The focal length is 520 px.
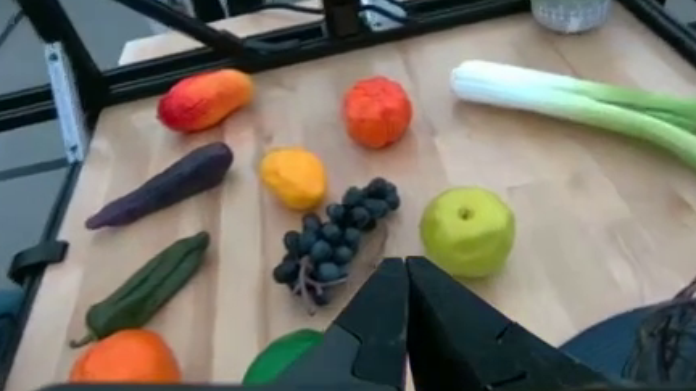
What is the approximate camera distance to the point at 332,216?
1.478 ft

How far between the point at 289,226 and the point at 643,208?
0.318m

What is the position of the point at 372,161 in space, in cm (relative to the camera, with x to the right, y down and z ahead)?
(2.6, -3.6, 54.8)

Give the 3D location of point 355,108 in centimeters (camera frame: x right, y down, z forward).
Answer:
(0.7, -9.0, 53.7)

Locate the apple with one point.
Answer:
[466,232]

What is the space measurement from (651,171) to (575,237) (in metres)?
0.109

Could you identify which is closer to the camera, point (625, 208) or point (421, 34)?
point (625, 208)

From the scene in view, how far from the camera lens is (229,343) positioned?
0.429 meters

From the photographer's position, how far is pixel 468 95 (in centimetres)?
56.8

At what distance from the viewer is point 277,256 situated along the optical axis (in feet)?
1.581

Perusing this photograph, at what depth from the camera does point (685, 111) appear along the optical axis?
0.475 metres

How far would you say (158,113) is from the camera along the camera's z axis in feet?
2.035

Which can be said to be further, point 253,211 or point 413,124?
point 413,124

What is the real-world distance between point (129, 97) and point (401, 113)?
401 millimetres

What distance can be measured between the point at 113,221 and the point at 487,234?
373mm

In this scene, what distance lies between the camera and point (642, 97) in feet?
1.612

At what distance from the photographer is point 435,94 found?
1.990 ft

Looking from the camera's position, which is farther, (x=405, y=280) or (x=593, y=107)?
(x=593, y=107)
